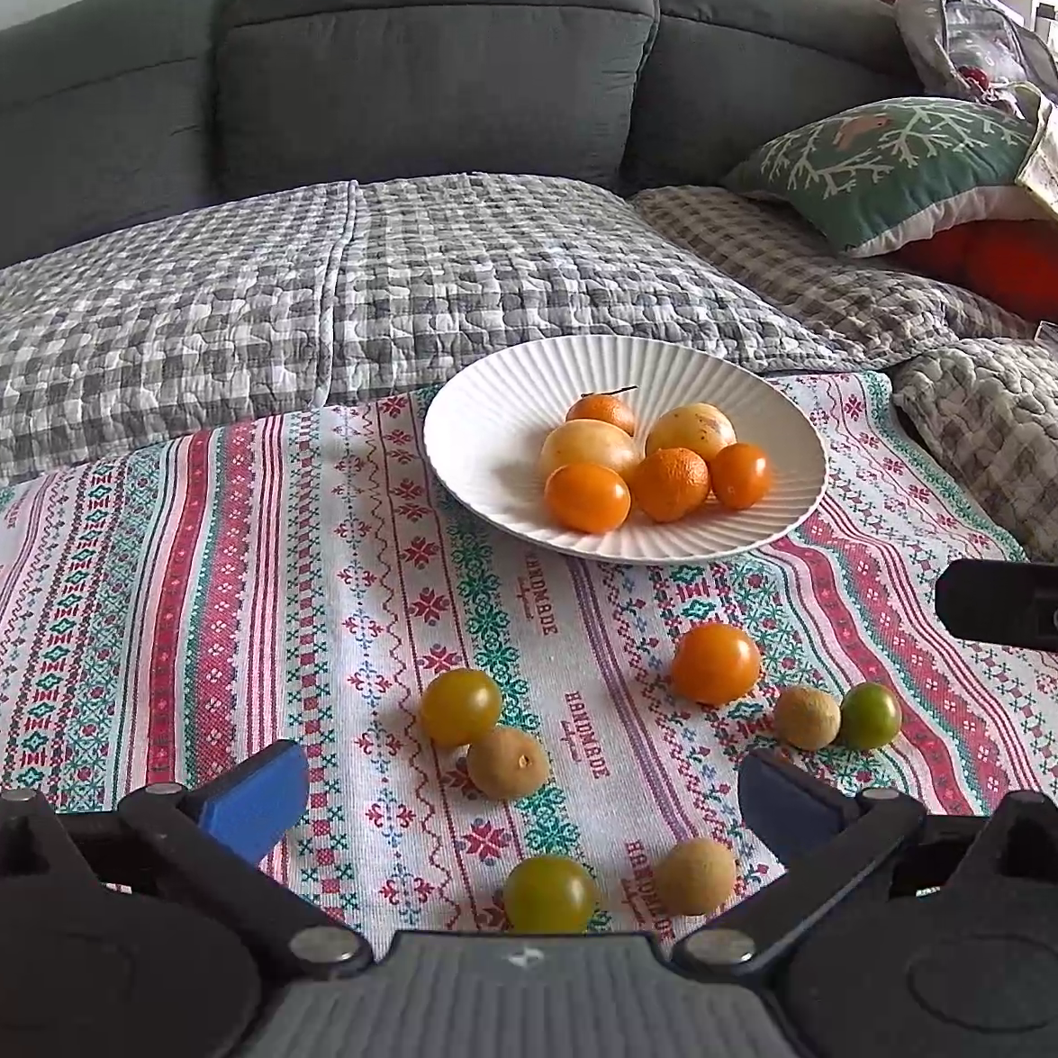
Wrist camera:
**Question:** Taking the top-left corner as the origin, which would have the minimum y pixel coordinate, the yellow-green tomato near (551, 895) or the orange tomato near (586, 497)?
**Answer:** the orange tomato

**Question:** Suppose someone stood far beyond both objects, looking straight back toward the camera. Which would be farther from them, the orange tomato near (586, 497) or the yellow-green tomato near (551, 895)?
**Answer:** the yellow-green tomato

